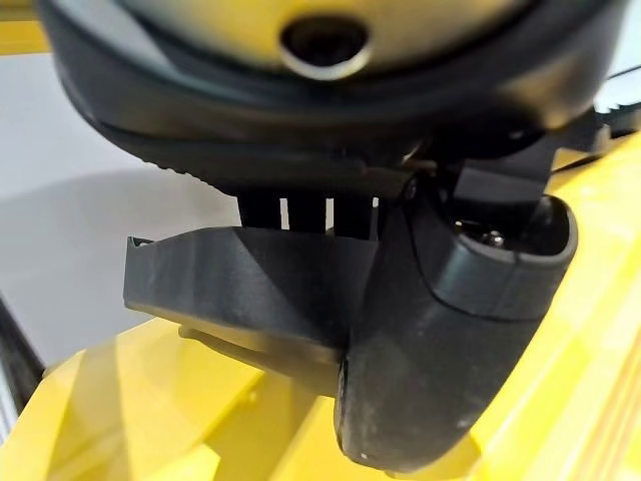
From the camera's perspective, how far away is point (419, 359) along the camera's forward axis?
6.6cm

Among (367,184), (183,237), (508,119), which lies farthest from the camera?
(183,237)

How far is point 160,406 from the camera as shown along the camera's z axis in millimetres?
111

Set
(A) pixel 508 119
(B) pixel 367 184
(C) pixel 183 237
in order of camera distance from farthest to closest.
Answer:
(C) pixel 183 237 > (B) pixel 367 184 > (A) pixel 508 119

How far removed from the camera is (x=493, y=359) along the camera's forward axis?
0.06 m

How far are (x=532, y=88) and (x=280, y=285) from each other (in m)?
0.07

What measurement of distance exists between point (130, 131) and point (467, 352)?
81mm

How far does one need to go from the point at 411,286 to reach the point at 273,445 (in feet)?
0.30

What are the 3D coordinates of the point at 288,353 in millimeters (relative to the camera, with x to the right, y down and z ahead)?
(-14, 30, 89)

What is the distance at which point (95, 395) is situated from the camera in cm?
11.3

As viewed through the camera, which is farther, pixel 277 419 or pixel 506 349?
pixel 277 419

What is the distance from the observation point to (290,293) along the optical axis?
0.08 metres

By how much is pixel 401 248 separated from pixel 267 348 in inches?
2.03

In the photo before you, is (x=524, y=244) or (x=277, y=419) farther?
(x=277, y=419)

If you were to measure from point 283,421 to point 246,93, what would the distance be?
0.377 feet

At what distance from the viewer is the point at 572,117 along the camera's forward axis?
0.179 feet

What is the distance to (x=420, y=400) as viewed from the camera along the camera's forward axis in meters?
0.07

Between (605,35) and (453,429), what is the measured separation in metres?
0.08

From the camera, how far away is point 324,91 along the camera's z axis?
0.164 ft

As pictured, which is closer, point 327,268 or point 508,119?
point 508,119

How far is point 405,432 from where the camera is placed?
0.07 m

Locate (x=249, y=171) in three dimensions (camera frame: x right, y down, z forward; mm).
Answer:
(-19, -18, 67)

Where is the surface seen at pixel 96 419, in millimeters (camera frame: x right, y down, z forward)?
(-84, 59, 106)
